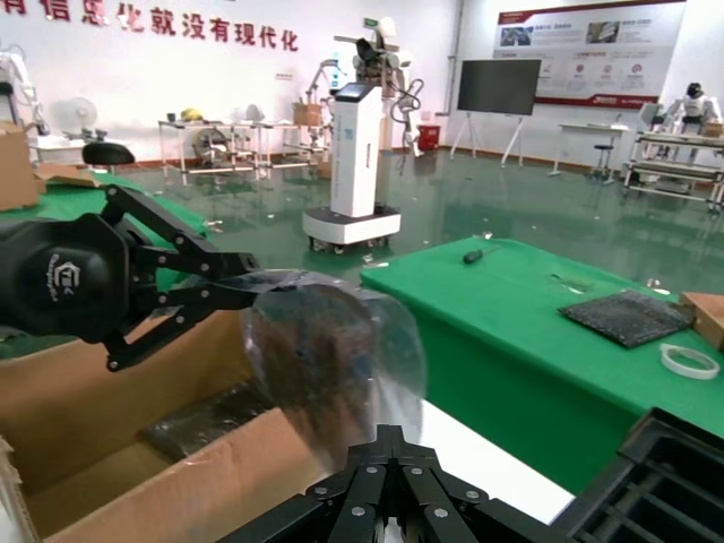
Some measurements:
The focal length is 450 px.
> Give the pixel coordinates of a stand.
(519, 127)
